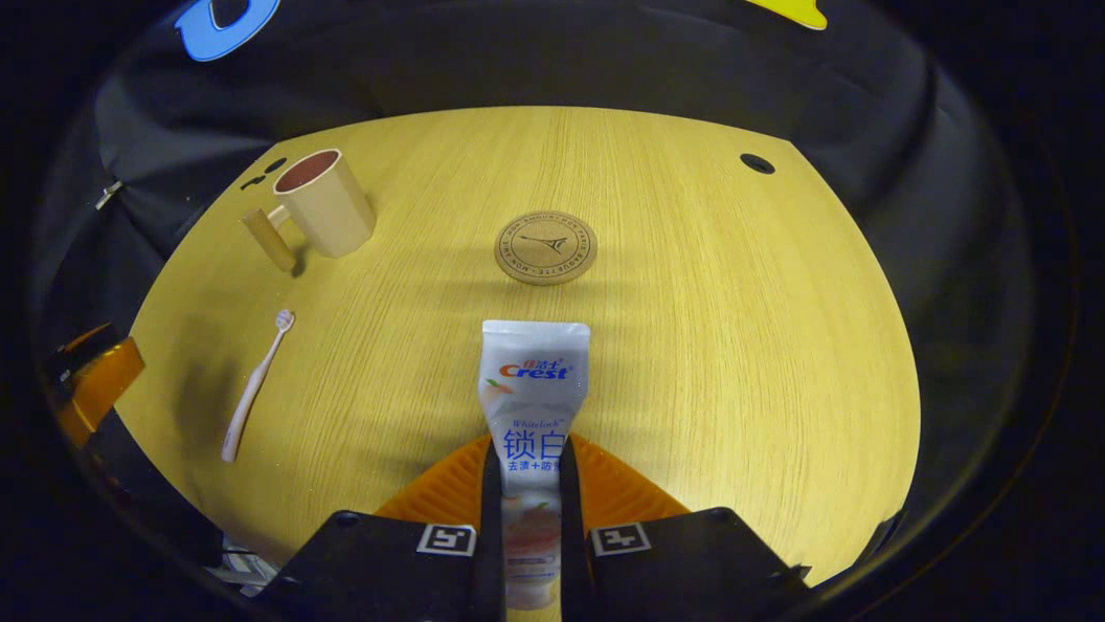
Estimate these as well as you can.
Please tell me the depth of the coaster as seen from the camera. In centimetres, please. roughly 31.8 centimetres
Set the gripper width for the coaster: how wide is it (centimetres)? roughly 9.8 centimetres
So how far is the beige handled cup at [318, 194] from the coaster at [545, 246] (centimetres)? roughly 22.8 centimetres
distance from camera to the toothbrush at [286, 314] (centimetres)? roughly 28.6 centimetres
